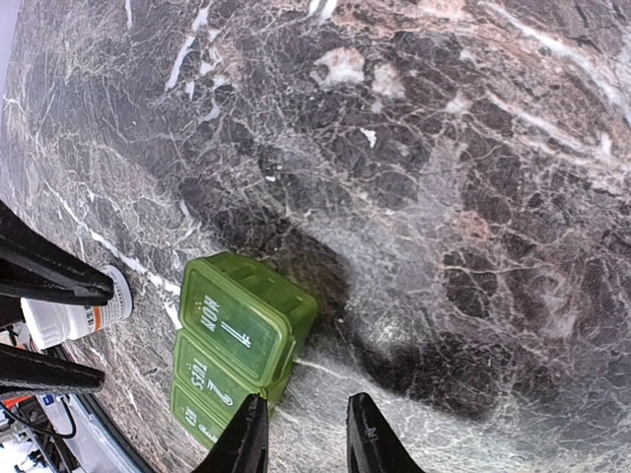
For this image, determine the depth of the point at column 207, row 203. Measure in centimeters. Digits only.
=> 12.4
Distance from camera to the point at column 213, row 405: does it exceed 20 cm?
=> No
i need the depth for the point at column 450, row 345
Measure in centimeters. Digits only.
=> 8.8
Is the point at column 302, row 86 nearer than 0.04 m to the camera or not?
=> No
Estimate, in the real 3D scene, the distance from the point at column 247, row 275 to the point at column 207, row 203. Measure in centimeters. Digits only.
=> 4.0
